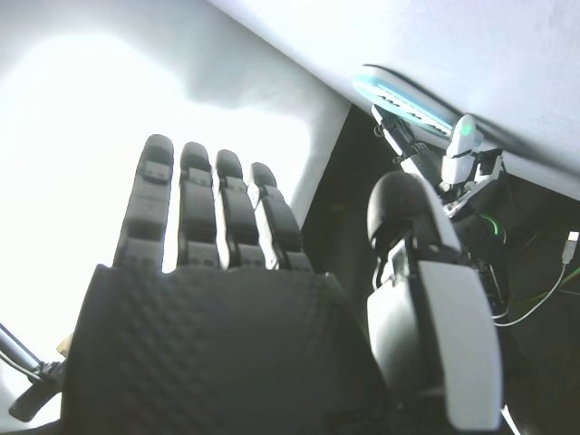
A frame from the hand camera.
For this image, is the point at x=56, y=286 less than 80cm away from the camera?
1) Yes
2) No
1
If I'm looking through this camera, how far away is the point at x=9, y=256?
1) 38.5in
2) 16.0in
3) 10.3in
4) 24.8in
2
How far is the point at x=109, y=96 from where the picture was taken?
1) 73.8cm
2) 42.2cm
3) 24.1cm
2
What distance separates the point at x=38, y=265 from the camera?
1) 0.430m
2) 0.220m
1
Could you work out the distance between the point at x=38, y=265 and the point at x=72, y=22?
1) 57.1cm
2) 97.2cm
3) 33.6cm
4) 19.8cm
3
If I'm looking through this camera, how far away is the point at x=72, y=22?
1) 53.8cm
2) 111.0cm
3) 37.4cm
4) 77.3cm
3
